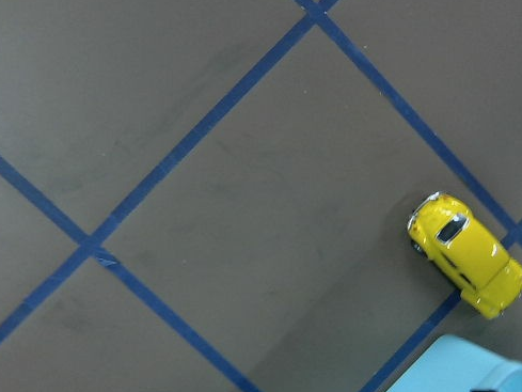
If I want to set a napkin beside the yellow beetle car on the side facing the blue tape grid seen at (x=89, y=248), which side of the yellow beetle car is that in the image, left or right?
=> left
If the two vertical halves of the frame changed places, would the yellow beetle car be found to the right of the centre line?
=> no
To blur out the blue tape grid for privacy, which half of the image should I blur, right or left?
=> left
